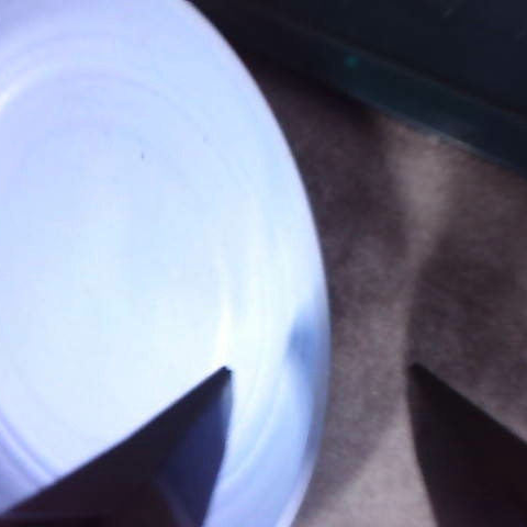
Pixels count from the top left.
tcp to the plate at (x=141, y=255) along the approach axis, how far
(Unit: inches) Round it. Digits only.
1

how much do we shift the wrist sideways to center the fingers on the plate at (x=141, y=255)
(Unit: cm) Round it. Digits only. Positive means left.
5

